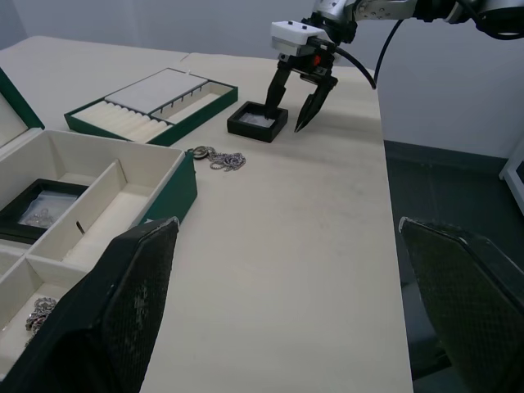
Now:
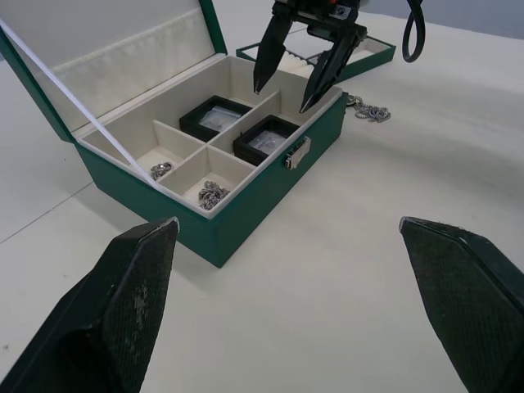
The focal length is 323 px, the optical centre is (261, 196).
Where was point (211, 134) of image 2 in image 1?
[38, 232]
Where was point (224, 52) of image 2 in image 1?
[40, 126]
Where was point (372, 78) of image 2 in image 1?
[220, 122]
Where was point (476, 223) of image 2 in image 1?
[344, 257]
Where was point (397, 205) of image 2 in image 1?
[269, 261]
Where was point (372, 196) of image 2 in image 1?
[243, 257]
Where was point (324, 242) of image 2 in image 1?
[200, 332]
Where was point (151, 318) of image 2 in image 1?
on the gripper
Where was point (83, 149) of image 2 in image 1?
out of view
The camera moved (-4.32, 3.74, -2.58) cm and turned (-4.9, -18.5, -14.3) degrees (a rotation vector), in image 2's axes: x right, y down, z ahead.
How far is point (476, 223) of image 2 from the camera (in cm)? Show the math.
Same point in image 1: (344, 257)
Lens distortion: small
Without the rotation = (344, 257) rotated by (4.9, 18.5, 14.3) degrees = (448, 270)
Disparity in y = 270 - 223 = 47 px
Pixels from centre = 270 - 196 = 74 px
Depth = (focal length * move down - pixels from centre * move ahead) / disparity = (323 * 3.74 - 74 * (-2.58)) / 47 = (1208.02 - (-190.92)) / 47 = 1398.94 / 47 = 29.8 cm
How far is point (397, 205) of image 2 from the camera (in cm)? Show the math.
Same point in image 1: (269, 261)
Lens distortion: small
Without the rotation = (269, 261) rotated by (4.9, 18.5, 14.3) degrees = (362, 249)
Disparity in y = 249 - 205 = 44 px
Pixels from centre = 249 - 196 = 53 px
Depth = (focal length * move down - pixels from centre * move ahead) / disparity = (323 * 3.74 - 53 * (-2.58)) / 44 = (1208.02 - (-136.74)) / 44 = 1344.76 / 44 = 30.6 cm
